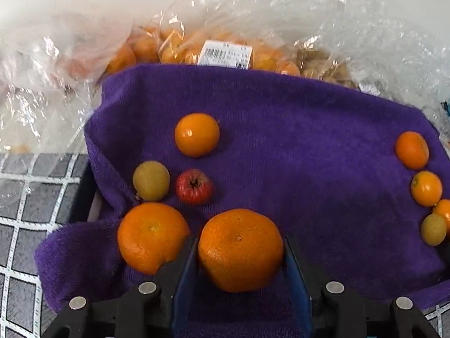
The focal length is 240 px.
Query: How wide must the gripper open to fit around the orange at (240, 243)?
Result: Looks like 4.0 centimetres.
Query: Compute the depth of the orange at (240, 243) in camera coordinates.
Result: Estimated at 10.4 centimetres.
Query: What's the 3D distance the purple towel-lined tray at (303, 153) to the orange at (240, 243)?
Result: It comes to 11.7 centimetres.
